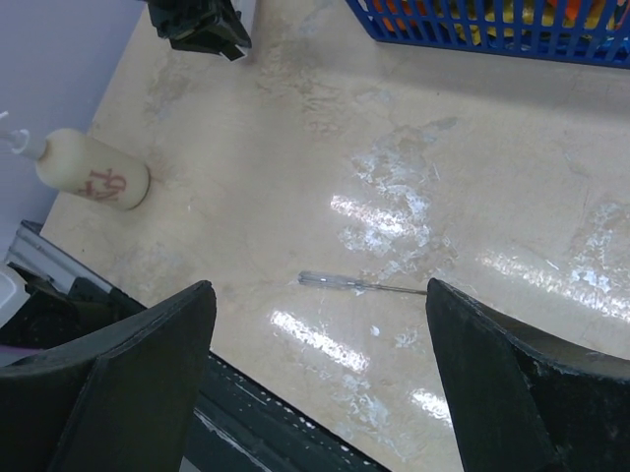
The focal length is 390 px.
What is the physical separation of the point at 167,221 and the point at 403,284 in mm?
330

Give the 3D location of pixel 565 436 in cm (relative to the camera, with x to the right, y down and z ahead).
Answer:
(4.0, 3.2, 6.3)

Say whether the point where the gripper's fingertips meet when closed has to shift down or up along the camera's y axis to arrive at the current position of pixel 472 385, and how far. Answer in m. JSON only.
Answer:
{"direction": "down", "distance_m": 0.020}

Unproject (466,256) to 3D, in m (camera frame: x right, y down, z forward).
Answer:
(0.133, 0.013, 0.359)

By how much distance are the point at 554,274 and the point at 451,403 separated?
0.262 metres

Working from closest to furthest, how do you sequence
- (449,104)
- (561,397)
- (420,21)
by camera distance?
(561,397), (420,21), (449,104)

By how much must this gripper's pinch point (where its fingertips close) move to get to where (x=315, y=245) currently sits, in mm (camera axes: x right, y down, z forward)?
(-7, -14, 276)

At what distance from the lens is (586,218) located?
1.071 feet

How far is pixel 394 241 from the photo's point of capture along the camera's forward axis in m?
0.390

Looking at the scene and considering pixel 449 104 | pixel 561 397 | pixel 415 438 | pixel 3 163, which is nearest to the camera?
pixel 561 397

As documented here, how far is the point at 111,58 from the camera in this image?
65.7cm

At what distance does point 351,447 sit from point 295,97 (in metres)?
0.396

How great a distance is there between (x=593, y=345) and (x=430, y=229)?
163 mm

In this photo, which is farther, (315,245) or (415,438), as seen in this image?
(315,245)

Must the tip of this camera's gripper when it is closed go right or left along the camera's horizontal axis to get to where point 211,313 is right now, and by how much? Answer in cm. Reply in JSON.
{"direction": "left", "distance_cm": 4.0}

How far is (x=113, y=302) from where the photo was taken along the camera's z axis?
52.3cm

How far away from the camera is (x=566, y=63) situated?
35.8 cm

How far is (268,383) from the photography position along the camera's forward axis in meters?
0.414

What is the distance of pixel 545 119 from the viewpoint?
0.356 meters

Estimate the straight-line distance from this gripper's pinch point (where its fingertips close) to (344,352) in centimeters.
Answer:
25.7

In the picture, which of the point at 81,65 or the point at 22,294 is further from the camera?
the point at 81,65

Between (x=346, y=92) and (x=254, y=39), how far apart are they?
0.589 feet

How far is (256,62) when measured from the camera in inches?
20.41

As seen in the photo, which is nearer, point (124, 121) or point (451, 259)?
point (451, 259)

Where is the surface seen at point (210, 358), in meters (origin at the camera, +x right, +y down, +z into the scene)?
(-0.130, 0.135, 0.446)

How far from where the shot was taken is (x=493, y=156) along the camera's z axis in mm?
368

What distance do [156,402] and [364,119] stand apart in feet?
1.281
